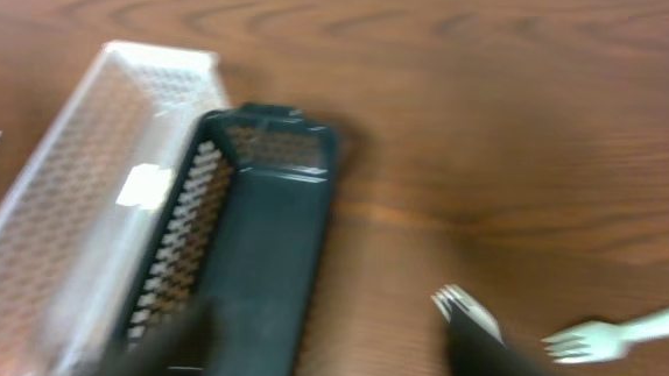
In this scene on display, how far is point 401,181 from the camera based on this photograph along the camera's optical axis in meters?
0.381

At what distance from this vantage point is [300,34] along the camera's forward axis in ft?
1.560

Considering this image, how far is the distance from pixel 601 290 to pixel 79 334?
467 millimetres

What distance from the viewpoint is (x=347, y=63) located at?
0.449m

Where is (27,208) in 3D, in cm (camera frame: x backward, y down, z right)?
(-32.1, 1.8, -26.8)

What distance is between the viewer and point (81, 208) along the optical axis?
1.311ft

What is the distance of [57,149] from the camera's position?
1.103ft

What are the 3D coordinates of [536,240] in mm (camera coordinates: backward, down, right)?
(-345, 47, 183)

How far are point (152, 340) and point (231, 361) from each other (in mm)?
292

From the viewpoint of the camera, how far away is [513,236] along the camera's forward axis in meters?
0.348

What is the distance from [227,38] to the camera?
483 millimetres

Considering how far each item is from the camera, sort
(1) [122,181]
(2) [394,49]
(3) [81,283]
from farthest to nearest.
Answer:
(2) [394,49] → (1) [122,181] → (3) [81,283]

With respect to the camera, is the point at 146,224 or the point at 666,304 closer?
the point at 666,304

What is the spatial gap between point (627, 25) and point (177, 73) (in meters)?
0.498

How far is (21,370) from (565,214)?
0.519m

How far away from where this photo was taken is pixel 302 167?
14.93 inches

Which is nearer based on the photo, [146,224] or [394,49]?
[146,224]

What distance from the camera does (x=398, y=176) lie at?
0.383 meters

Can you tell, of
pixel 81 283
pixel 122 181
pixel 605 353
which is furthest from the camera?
pixel 122 181

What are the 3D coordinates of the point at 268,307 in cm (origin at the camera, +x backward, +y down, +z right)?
(-34.0, 10.8, -6.0)

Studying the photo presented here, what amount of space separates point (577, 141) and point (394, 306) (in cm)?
24.8

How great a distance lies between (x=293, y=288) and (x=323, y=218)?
0.072 meters

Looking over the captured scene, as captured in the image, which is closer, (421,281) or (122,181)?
(421,281)
